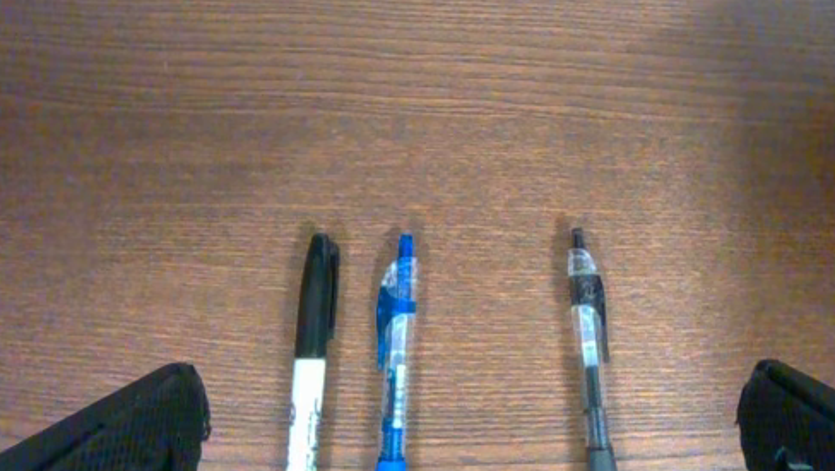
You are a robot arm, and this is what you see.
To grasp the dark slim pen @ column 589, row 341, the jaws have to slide right.
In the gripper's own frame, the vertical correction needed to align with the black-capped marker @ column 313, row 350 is 78 mm down.
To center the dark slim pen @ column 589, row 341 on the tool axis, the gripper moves 45 mm to the right and 81 mm down.
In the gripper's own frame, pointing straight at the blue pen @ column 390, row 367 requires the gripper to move down.
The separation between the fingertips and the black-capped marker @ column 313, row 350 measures 142 mm.
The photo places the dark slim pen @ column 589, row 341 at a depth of 228 mm.
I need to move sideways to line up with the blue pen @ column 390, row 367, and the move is 36 mm to the left.
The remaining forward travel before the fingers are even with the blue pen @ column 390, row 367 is 99 mm.
